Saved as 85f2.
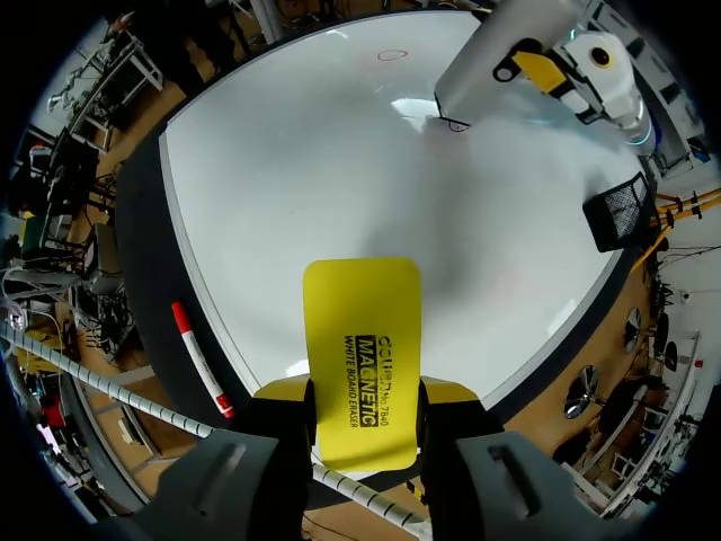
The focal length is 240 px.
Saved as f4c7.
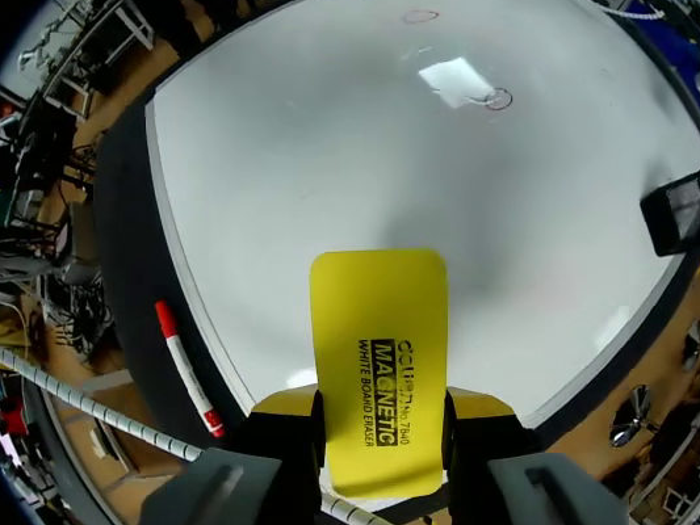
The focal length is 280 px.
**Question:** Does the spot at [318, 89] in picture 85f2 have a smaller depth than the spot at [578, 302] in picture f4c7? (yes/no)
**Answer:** No.

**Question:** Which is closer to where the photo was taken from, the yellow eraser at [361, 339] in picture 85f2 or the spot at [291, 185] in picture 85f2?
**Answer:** The yellow eraser at [361, 339] in picture 85f2.

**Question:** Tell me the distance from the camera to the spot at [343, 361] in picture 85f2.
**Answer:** 87 millimeters.

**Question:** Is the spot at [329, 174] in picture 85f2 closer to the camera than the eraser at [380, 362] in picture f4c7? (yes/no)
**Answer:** No.

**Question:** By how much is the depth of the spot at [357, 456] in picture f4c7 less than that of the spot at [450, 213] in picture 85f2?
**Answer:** 128 millimeters.

